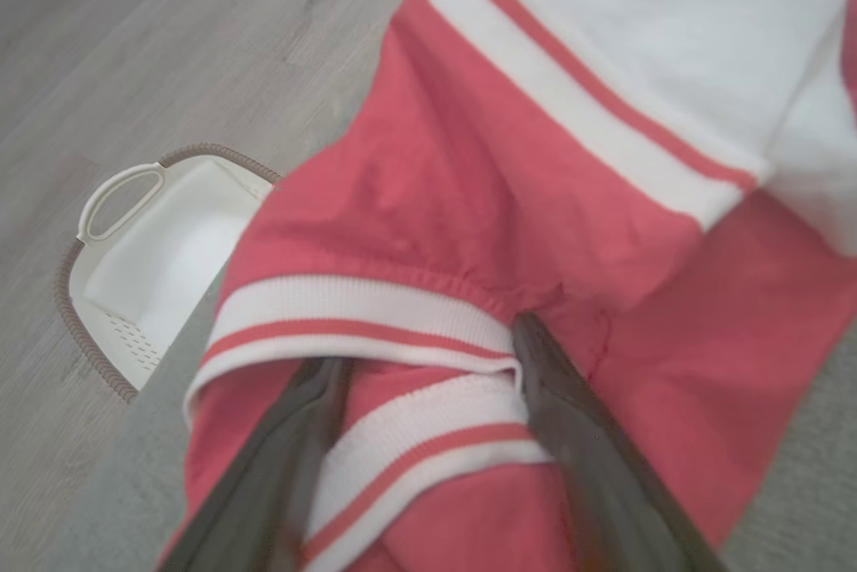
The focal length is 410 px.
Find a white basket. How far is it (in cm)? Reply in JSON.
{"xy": [144, 256], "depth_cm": 47.1}
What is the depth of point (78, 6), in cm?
90.7
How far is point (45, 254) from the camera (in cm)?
63.5
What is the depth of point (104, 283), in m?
0.45
